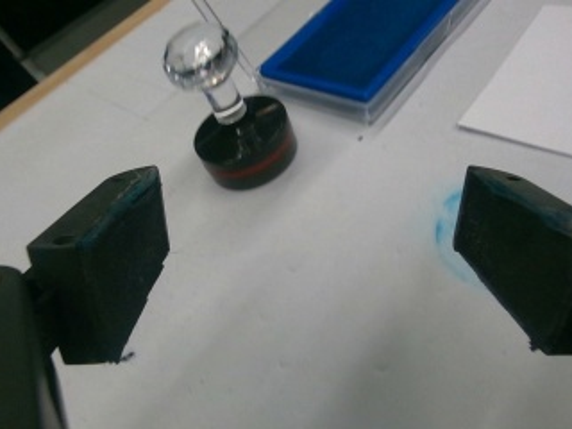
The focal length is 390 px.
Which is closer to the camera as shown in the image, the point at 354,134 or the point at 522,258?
the point at 522,258

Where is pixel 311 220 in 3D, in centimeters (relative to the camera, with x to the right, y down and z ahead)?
(1.2, 0.3, 18.0)

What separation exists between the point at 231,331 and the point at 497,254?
108mm

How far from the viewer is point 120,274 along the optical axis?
0.079 meters

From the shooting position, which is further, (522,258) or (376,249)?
(376,249)

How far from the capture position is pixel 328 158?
20.1cm

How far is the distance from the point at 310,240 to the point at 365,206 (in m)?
0.030

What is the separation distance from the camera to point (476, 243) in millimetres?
96

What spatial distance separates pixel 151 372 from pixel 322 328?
74mm

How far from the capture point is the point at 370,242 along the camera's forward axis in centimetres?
16.4

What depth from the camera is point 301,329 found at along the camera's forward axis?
0.151m

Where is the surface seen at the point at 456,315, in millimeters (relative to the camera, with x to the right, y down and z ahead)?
(61, 36, 136)

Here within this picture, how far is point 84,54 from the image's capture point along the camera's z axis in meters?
0.448

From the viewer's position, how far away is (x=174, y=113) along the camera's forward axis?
0.274m

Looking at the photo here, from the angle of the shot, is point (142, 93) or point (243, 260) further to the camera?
point (142, 93)

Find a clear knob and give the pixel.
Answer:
(201,58)

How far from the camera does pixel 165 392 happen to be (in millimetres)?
152

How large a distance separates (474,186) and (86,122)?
0.302m
